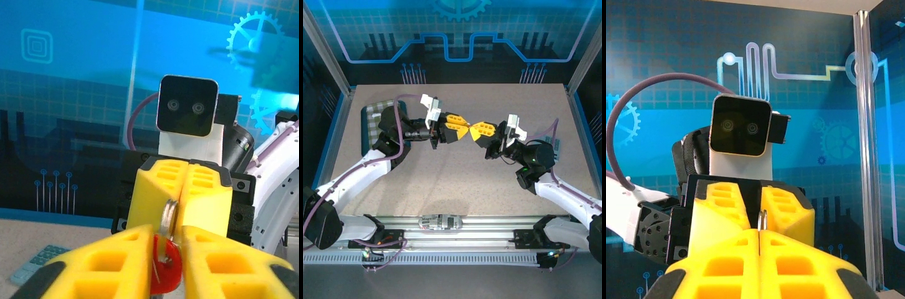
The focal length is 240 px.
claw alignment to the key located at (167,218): right by 0.0 inches; up by 0.3 inches
